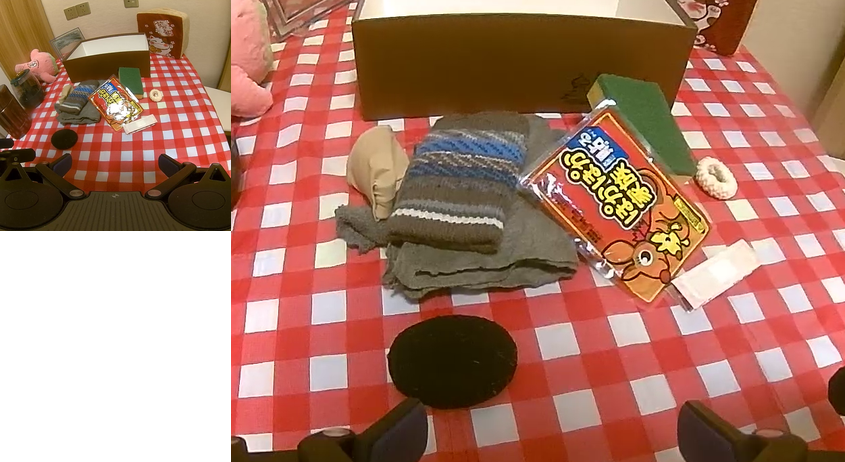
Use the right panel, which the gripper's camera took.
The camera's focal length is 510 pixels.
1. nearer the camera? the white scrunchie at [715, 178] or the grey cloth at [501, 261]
The grey cloth
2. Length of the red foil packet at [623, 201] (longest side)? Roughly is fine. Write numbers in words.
Fifteen centimetres
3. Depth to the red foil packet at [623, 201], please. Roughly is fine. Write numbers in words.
Forty centimetres
